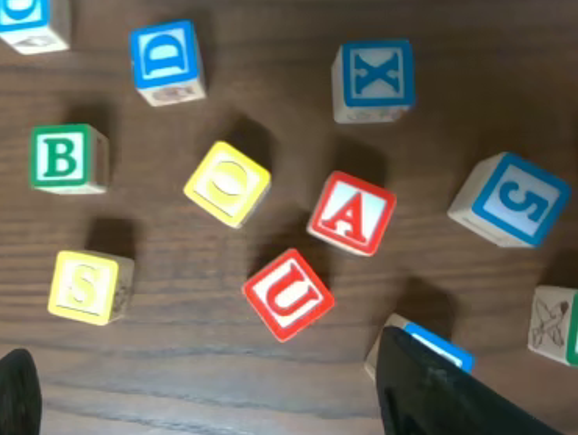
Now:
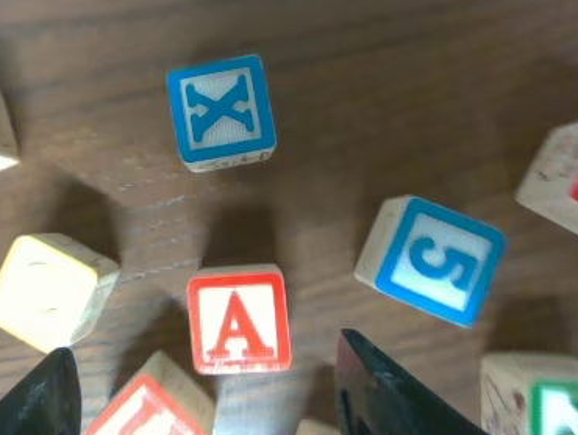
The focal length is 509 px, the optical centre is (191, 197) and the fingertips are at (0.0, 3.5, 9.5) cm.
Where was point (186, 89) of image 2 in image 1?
[354, 56]
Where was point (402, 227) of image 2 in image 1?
[496, 172]
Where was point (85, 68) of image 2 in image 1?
[264, 36]
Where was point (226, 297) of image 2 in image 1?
[352, 193]
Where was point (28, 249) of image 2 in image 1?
[223, 151]
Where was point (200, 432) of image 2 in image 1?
[328, 299]
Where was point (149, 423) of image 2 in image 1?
[293, 285]
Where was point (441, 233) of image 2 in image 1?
[524, 180]
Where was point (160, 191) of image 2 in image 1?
[307, 134]
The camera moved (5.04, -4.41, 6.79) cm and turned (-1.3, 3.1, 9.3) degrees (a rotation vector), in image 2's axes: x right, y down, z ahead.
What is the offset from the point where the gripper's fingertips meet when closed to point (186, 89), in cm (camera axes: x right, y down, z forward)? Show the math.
Same point in image 1: (354, 56)
Lens distortion: small
Without the rotation = (354, 56) rotated by (1.3, -3.1, -9.3) degrees = (300, 23)
Parallax in x = 300 - 186 = 114 px
Pixels from centre = 300 - 191 = 109 px
Depth = (focal length · move right - pixels from centre · move ahead) / parallax = (509 · 5.04 - 109 · 6.79) / 114 = (2565.36 - 740.11) / 114 = 1825.25 / 114 = 16.0 cm
Right of the camera = (x - centre x) · depth / focal length = (186 - 191) · 16.0 / 509 = -0.2 cm
Down from the camera = (y - centre y) · depth / focal length = (89 - 197) · 16.0 / 509 = -3.4 cm
From the fingertips = (right, down, depth) - fingertips = (-0.2, -3.4, 16.0) - (0.0, 3.5, 9.5) = (-0.2, -6.9, 6.5) cm
Between the fingers? no
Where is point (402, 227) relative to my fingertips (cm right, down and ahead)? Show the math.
Same point in image 1: (496, 172)
Lens distortion: small
Without the rotation = (496, 172) rotated by (1.3, -3.1, -9.3) degrees = (452, 116)
Parallax in y = 116 - 227 = -111 px
Pixels from centre = 116 - 197 = -81 px
Depth = (focal length · move down - pixels from centre · move ahead) / parallax = (509 · (-4.41) - (-81) · 6.79) / (-111) = (-2244.69 - (-549.99)) / (-111) = -1694.7 / (-111) = 15.3 cm
Right of the camera = (x - centre x) · depth / focal length = (402 - 191) · 15.3 / 509 = 6.3 cm
Down from the camera = (y - centre y) · depth / focal length = (227 - 197) · 15.3 / 509 = 0.9 cm
From the fingertips = (right, down, depth) - fingertips = (6.3, 0.9, 15.3) - (0.0, 3.5, 9.5) = (6.3, -2.6, 5.8) cm
Between the fingers? no
